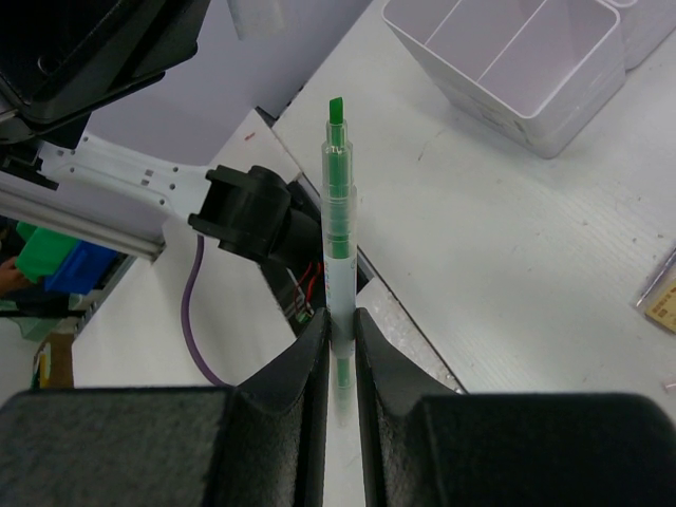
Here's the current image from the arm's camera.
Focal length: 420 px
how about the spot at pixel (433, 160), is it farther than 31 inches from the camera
No.

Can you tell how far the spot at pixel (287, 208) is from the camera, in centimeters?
44.0 centimeters.

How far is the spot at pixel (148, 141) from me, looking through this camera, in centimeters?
62.0 centimeters.

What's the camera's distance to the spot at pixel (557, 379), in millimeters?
311 millimeters.

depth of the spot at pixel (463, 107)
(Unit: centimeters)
41.9 centimeters.

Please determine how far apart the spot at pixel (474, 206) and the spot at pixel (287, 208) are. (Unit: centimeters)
19.0 centimeters.

